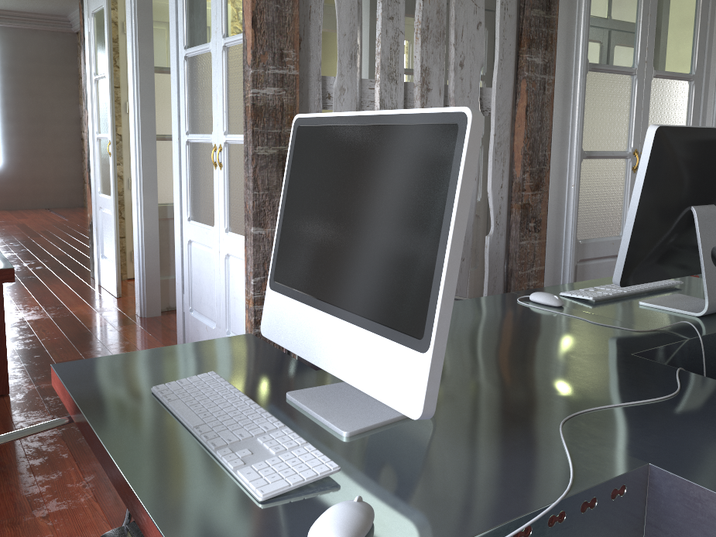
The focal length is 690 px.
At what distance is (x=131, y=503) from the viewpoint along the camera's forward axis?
89cm

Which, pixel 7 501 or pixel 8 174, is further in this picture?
pixel 8 174

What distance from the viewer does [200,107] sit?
11.1 ft

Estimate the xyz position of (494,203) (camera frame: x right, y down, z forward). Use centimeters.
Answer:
(59, -28, 297)

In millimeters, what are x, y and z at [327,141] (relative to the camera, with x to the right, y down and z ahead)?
(-53, -216, 1158)

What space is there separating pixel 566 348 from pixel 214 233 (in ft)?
7.17

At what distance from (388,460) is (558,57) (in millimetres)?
2489

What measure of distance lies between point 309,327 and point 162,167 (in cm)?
362

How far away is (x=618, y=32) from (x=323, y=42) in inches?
191

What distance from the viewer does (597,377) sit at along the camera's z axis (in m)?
1.31

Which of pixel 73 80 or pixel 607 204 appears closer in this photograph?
pixel 607 204

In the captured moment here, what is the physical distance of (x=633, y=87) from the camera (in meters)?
3.39

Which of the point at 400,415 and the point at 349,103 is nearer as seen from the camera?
the point at 400,415

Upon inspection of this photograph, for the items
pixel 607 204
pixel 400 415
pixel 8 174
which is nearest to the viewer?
pixel 400 415

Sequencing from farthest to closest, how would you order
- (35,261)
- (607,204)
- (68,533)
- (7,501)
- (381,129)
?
(35,261) > (607,204) > (7,501) > (68,533) > (381,129)

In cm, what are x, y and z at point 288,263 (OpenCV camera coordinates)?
(-13, -1, 123)

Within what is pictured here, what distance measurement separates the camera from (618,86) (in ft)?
10.9

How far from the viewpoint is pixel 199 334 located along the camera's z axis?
361 cm

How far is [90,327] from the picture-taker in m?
4.23

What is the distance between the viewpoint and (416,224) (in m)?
0.95

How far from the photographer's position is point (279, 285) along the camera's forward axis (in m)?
1.25

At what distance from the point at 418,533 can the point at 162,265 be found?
13.3 feet

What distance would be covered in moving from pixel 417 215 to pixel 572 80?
95.0 inches
